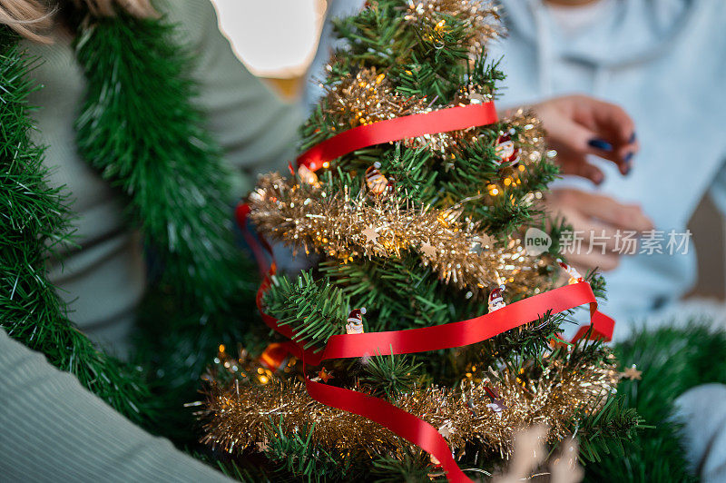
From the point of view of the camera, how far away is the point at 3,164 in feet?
1.30

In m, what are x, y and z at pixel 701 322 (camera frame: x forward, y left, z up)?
(0.64, -0.45, -0.11)

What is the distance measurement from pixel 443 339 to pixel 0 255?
1.21ft

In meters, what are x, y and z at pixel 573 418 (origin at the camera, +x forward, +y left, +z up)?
(0.35, -0.15, -0.13)

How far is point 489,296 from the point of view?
1.15ft

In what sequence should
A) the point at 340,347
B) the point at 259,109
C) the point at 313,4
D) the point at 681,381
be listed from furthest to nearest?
the point at 313,4
the point at 259,109
the point at 681,381
the point at 340,347

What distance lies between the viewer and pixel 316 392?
1.12 feet

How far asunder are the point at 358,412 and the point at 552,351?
0.16 meters

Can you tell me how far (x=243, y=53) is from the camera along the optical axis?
5.05 ft

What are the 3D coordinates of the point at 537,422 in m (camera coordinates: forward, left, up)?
(0.35, -0.13, -0.13)

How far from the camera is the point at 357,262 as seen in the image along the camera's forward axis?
1.23 feet

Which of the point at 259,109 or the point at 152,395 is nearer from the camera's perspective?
the point at 152,395

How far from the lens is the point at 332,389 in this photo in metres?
0.34

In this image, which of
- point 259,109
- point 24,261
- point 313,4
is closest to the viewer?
point 24,261

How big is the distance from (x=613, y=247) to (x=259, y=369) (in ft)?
1.42

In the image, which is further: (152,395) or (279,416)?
(152,395)

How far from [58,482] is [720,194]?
0.76m

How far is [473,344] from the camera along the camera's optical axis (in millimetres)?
388

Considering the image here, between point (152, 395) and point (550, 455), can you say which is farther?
point (152, 395)

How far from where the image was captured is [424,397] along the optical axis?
1.13ft

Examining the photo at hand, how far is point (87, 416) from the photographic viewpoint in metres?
0.36

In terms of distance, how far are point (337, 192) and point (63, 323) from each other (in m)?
0.29

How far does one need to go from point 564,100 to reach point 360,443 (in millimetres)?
471
